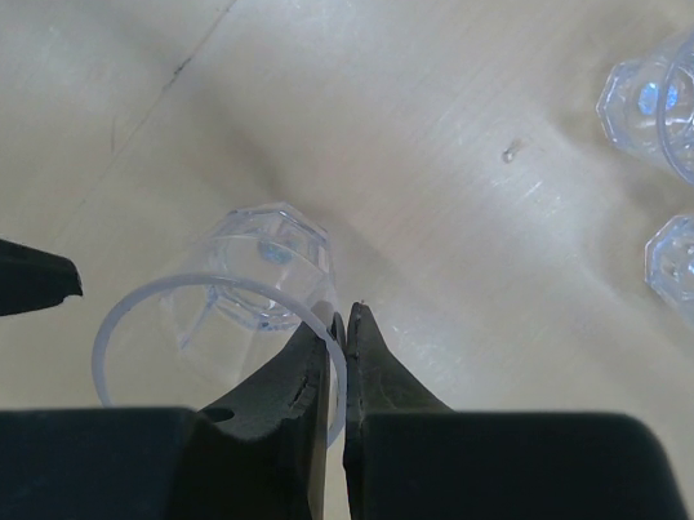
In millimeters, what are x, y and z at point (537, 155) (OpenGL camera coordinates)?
(88, 49, -234)

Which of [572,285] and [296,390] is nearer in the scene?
[296,390]

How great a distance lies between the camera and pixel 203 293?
0.874 ft

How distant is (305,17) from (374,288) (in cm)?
13.1

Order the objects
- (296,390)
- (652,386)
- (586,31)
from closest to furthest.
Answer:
(296,390) → (586,31) → (652,386)

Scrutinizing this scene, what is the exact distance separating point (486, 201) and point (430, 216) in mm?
28

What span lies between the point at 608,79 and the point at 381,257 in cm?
13.1

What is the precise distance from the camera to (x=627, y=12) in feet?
0.70

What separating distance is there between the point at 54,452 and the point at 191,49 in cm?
23.2

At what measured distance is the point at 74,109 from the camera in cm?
24.4

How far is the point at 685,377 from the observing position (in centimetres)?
26.0

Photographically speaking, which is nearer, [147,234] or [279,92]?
[279,92]

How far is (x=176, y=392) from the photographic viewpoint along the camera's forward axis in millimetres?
285

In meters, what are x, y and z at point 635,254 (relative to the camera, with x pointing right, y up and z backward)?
(0.141, 0.003, -0.244)

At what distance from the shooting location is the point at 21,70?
0.24m

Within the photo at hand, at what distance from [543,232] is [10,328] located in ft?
0.94

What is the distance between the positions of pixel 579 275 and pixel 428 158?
0.10m

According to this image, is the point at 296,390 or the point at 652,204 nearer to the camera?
the point at 296,390

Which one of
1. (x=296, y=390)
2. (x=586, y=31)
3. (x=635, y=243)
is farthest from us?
(x=635, y=243)

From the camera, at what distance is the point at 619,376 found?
26.3 cm

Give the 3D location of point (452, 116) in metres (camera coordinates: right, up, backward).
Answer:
(0.048, 0.066, -0.232)

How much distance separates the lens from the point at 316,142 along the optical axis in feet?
0.79

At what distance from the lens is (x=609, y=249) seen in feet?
0.80
